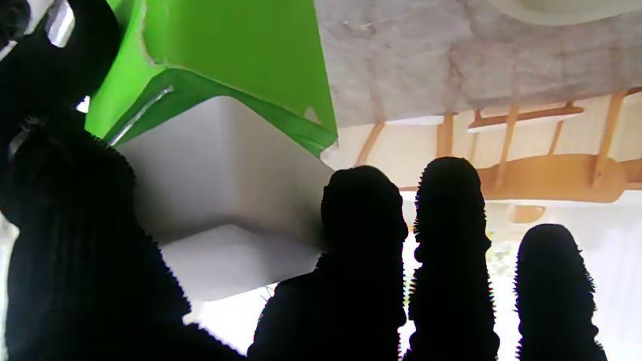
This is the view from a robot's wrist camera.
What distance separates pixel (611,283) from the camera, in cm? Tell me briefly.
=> In this image, the depth of pixel (611,283) is roughly 35.7 cm.
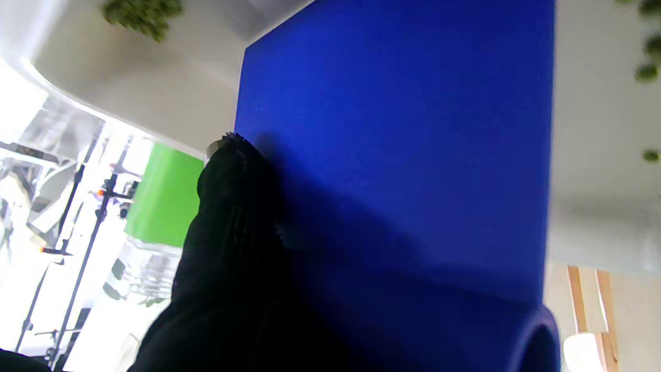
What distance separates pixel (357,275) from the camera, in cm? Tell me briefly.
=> In this image, the depth of pixel (357,275) is roughly 6.9 cm.
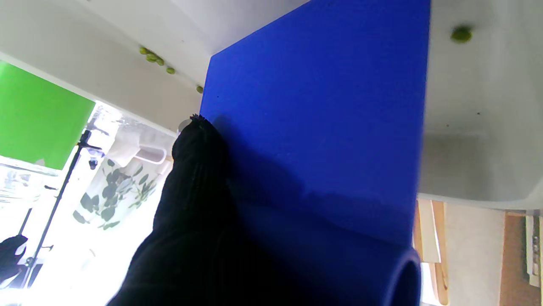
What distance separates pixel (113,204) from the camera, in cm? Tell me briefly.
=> In this image, the depth of pixel (113,204) is roughly 98.6 cm.
